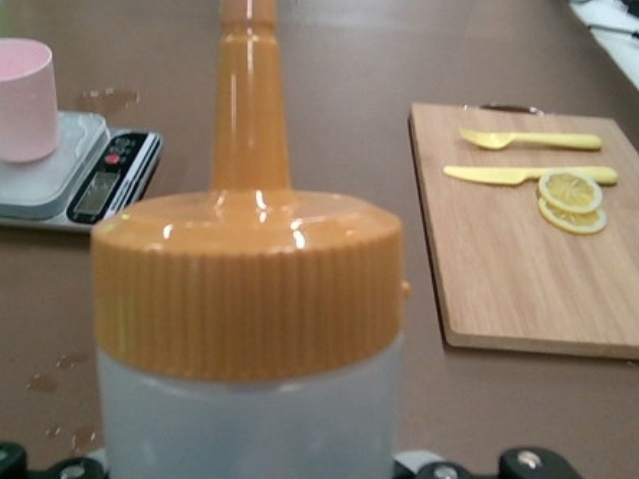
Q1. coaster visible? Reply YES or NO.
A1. NO

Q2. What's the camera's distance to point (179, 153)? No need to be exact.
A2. 56 centimetres

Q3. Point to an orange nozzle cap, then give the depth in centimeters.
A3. (246, 344), 8 centimetres

